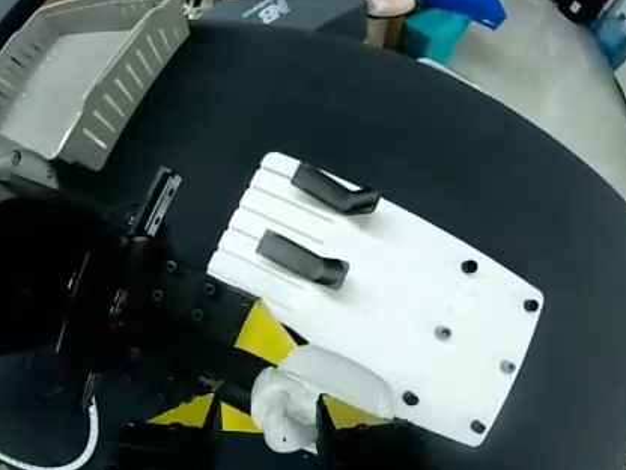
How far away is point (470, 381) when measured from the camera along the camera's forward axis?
0.23m

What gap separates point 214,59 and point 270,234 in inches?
9.16

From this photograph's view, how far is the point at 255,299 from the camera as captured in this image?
12.2cm

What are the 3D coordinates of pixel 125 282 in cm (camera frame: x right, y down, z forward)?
(-8.2, 1.9, 12.1)

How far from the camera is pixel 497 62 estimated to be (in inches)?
48.44

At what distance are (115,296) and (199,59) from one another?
30.7 centimetres

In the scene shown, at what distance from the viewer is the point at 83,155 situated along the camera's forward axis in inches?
9.70

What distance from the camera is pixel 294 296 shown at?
24.9cm

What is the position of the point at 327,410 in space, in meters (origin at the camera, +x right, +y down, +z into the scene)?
(0.006, 0.059, 0.097)

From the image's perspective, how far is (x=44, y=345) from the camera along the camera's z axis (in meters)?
0.10

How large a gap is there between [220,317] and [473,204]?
25.3 cm

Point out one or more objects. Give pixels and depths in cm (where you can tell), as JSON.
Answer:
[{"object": "black tabletop", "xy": [504, 187], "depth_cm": 28.0}, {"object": "white board", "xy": [414, 277], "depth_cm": 25.2}, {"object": "white earbud case", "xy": [316, 398]}, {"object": "grey basket", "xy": [85, 67], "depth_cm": 32.5}]

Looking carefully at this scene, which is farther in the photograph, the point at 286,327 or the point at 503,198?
the point at 503,198

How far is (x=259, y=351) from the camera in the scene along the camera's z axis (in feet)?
0.38

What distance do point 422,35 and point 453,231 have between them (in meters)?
0.94

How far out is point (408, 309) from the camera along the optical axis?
0.809 feet

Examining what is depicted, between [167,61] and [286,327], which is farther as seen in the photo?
[167,61]

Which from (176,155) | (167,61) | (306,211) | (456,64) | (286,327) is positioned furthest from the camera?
(456,64)
